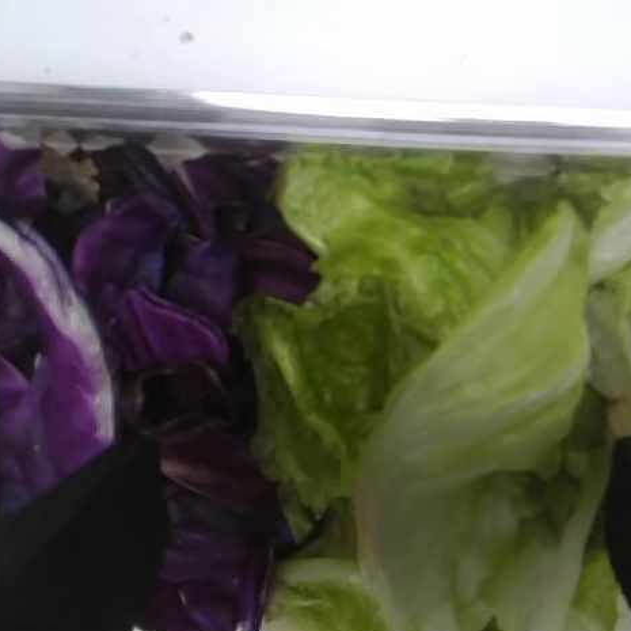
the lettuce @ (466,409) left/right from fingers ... right 1.3 centimetres
